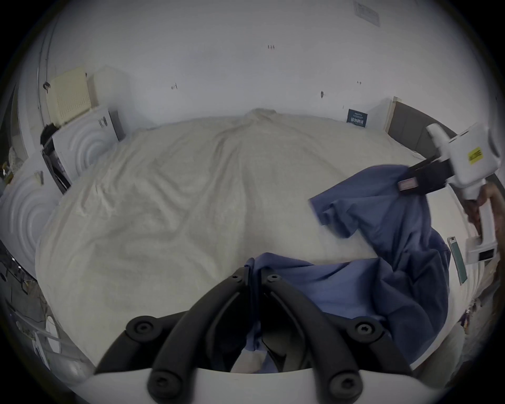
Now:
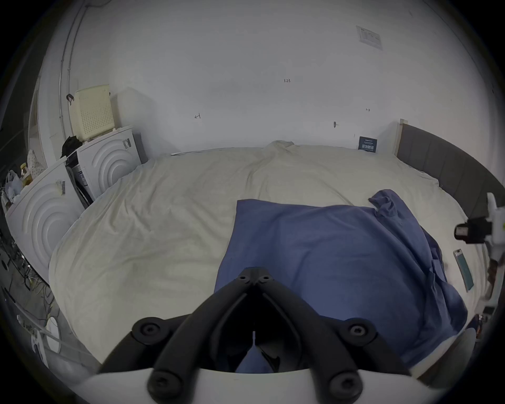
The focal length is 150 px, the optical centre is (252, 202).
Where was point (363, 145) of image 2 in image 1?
[352, 118]
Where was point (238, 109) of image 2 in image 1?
[217, 77]
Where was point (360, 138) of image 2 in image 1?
[350, 111]
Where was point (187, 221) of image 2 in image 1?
[149, 193]
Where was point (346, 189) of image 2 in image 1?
[330, 158]
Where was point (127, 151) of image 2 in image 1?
[103, 130]
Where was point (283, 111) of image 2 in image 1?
[265, 79]
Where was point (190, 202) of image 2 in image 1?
[155, 174]
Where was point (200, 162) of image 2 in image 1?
[174, 133]
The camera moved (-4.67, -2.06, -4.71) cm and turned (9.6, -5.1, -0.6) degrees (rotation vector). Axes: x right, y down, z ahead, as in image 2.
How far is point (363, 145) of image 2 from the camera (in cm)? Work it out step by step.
Match in image 1: (352, 118)
Lens distortion: too large to triangulate
Estimated depth ≈ 88.9 cm
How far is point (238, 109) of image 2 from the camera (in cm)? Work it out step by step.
Match in image 1: (217, 77)
Lens distortion: too large to triangulate
Estimated depth ≈ 88.8 cm
